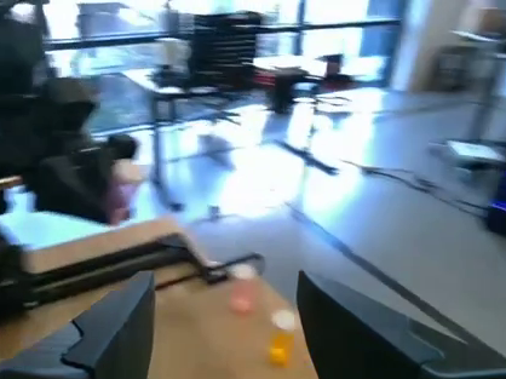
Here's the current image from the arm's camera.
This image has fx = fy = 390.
What's the distance between the gripper's fingertips and the white cap at <282, 319>?
1. 666 mm
2. 1413 mm
3. 314 mm
4. 148 mm
3
